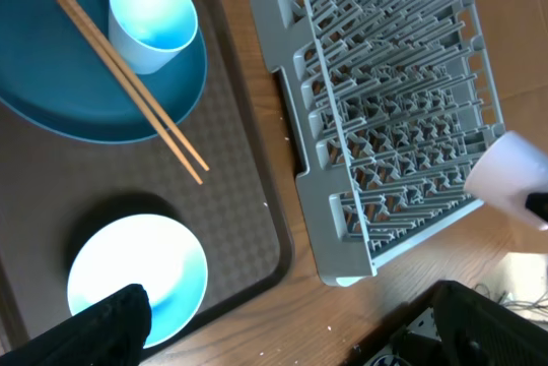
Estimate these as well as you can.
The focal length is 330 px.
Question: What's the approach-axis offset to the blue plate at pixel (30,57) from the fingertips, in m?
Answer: 0.255 meters along the approach axis.

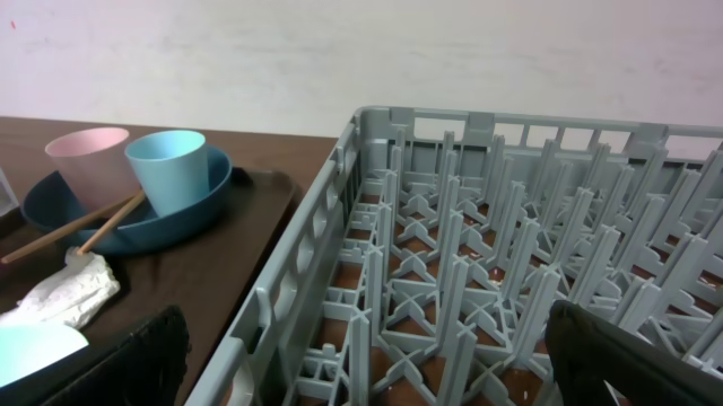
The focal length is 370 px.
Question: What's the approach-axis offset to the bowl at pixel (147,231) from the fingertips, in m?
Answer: 0.222 meters along the approach axis.

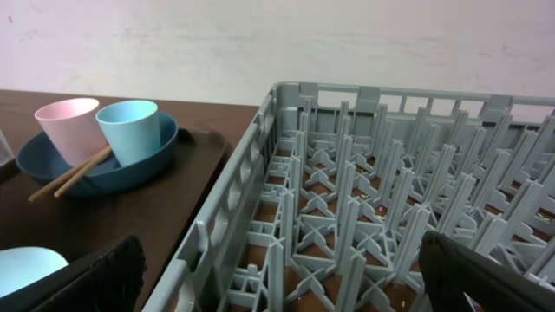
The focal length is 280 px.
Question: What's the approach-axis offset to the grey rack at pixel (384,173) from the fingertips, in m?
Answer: 0.228 meters along the approach axis.

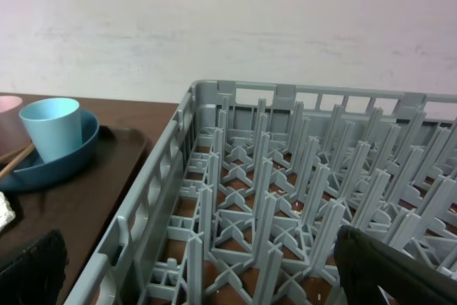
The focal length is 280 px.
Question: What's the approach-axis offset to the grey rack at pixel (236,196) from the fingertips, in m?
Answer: 0.210 meters along the approach axis.

